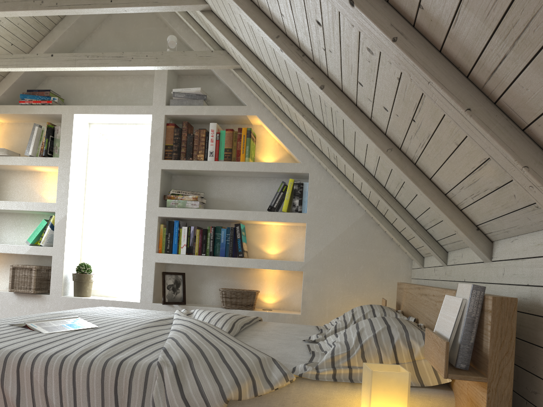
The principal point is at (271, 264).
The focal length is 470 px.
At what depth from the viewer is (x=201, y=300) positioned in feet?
11.2

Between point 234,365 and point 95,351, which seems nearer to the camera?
point 234,365

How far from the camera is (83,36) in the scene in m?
3.56

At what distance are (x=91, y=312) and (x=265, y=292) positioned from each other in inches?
51.5

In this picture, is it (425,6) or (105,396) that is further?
(105,396)

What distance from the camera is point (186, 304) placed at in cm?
327

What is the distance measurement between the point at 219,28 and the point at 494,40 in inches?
67.7

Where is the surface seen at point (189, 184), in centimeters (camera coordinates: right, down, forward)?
(-60, -59, 343)

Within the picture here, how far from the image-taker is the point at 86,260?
11.7ft

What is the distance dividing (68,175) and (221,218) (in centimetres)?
119

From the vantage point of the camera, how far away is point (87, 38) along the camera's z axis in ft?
11.8

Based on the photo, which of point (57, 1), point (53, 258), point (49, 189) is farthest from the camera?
point (49, 189)

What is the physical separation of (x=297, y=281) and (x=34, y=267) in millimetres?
1897

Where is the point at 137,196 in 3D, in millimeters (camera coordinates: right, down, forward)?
(-1054, -529, 3670)

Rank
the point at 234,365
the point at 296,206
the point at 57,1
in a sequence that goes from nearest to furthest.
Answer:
the point at 234,365
the point at 57,1
the point at 296,206

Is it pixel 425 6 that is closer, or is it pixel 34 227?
pixel 425 6

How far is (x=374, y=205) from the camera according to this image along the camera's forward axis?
253 centimetres

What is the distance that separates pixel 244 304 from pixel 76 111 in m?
1.86

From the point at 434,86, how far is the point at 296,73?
1013 millimetres

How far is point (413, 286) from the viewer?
207 cm

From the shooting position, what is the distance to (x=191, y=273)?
3.42m

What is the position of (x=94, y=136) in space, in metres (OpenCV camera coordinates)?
(-1.36, -0.97, 3.57)

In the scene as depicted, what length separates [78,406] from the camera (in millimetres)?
1296
